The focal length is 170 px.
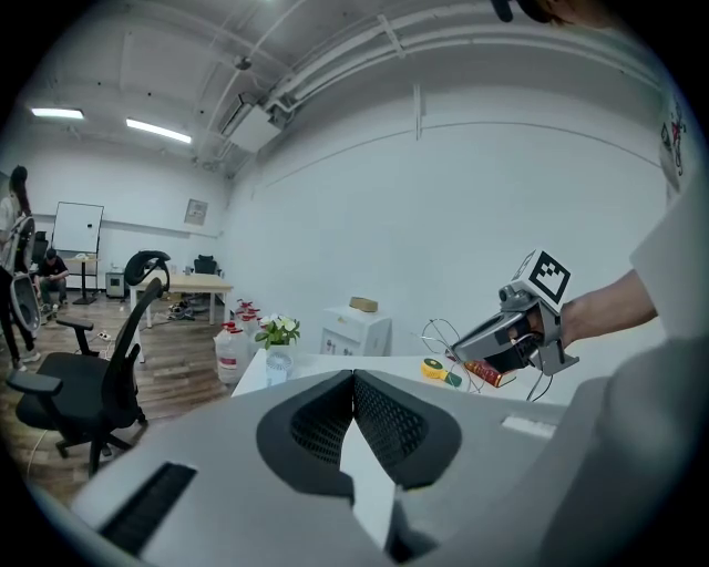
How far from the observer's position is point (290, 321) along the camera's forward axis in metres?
0.450

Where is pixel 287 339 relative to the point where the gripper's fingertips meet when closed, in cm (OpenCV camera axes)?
(-19.4, 9.7, 33.0)

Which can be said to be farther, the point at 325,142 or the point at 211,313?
the point at 211,313

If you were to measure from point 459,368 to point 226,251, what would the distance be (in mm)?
4209

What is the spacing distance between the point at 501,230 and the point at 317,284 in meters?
1.352

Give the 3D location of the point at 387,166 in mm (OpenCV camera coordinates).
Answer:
(250, -898, 1092)

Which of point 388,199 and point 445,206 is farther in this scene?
point 388,199

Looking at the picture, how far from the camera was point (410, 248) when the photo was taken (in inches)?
39.21

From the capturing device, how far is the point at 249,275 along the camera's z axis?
2267 millimetres

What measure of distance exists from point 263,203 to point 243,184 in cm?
154.3

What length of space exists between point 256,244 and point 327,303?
64.37 inches

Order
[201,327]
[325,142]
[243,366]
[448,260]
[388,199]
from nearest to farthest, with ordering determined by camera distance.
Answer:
[448,260]
[388,199]
[243,366]
[325,142]
[201,327]

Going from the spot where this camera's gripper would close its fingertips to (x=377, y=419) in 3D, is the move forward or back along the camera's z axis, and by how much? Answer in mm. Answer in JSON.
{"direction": "back", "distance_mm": 32}

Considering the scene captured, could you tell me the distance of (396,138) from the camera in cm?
104.6

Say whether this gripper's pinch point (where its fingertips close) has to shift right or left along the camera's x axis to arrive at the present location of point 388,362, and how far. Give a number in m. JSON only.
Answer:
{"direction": "right", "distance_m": 0.120}

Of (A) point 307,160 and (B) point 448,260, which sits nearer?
(B) point 448,260

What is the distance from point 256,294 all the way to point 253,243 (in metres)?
0.800

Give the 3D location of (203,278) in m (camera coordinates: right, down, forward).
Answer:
(-1.865, -0.093, 1.668)

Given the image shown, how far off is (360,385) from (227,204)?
5140 millimetres

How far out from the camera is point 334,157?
1406mm

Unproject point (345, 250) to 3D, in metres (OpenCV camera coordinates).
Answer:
(-0.068, -0.273, 1.279)

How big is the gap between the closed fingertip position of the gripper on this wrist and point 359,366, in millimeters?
474

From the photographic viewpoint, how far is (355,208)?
4.076 feet

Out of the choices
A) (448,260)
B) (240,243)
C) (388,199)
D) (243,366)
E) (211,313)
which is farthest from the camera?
(240,243)

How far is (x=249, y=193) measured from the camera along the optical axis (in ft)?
8.494

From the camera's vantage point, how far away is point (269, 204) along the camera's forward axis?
2059 mm

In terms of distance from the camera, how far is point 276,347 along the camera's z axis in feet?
1.390
